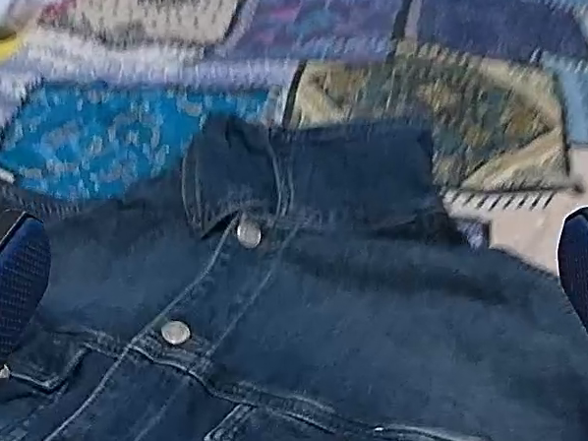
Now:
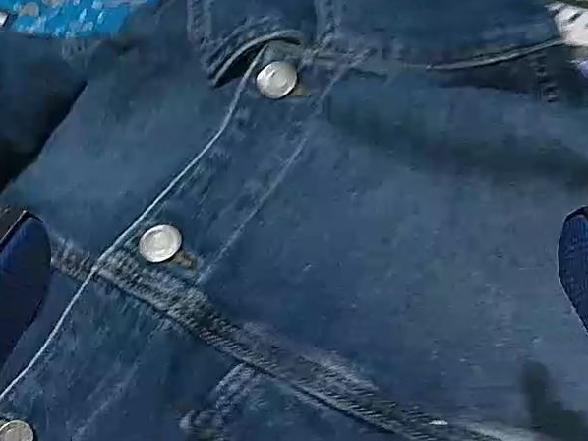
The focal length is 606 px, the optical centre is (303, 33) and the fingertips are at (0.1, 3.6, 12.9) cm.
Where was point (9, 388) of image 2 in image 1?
[62, 426]
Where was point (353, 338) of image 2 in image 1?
[316, 383]
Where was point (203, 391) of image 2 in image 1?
[216, 420]
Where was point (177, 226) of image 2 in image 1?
[186, 322]
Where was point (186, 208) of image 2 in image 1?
[191, 311]
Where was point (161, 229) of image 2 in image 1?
[175, 324]
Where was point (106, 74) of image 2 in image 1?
[108, 224]
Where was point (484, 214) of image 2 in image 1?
[396, 311]
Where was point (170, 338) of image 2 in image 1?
[189, 388]
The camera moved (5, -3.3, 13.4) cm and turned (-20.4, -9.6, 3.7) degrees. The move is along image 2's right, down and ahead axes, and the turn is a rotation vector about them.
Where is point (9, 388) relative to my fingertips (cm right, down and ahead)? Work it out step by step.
Same point in image 1: (62, 426)
Lens distortion: too large to triangulate
Estimated depth ≈ 19.0 cm
Right of the camera ≈ -11.7 cm
Down from the camera ≈ 14.1 cm
From the fingertips = (right, down, depth) - fingertips = (-11.7, 14.1, 19.0) - (0.1, 3.6, 12.9) = (-11.8, 10.5, 6.1) cm
If I closed now, would that point be between the fingertips? no
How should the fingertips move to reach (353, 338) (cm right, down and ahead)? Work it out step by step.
Same point in image 1: (316, 383)
Lens distortion: too large to triangulate
Estimated depth ≈ 19.5 cm
Right of the camera ≈ 1.8 cm
Down from the camera ≈ 10.8 cm
From the fingertips = (right, down, depth) - fingertips = (1.8, 10.8, 19.5) - (0.1, 3.6, 12.9) = (1.7, 7.2, 6.6) cm
If I closed now, would that point be between the fingertips? no
